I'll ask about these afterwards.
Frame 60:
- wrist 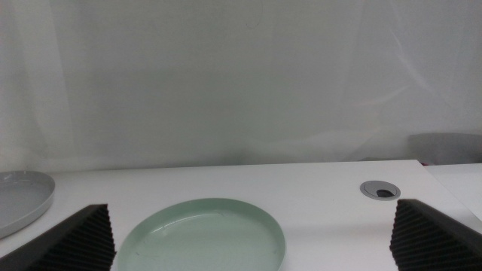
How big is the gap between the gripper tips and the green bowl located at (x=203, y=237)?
32.3 cm in a straight line.
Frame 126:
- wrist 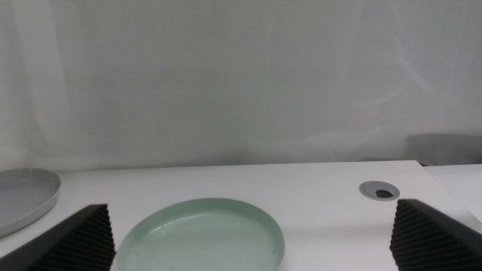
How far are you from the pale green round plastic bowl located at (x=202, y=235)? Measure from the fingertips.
The pale green round plastic bowl located at (x=202, y=235) is 32.5 cm away.
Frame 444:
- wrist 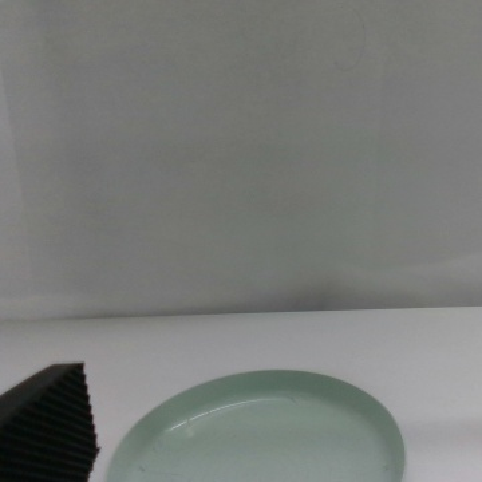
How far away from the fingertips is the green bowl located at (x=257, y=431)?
It measures 33.5 cm.
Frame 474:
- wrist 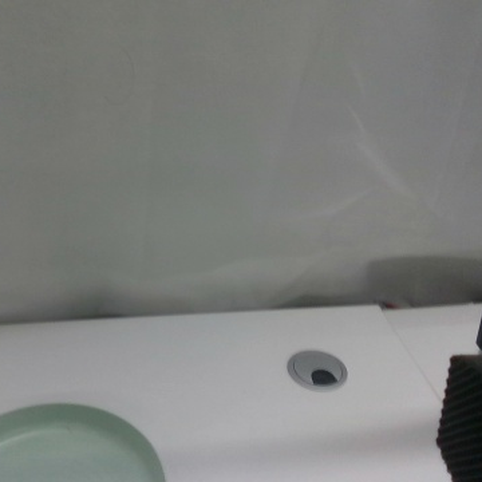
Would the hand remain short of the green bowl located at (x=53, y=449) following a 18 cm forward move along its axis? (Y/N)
Y
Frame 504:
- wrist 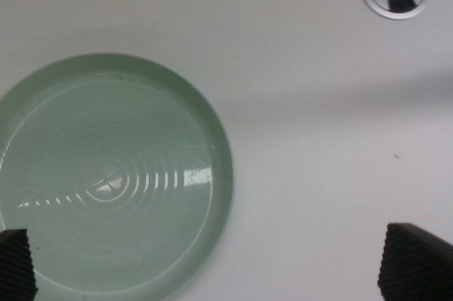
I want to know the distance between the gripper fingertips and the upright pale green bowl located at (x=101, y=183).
21.1 cm.
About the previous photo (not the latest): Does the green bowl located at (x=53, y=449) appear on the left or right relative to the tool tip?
Left for the green bowl located at (x=53, y=449).
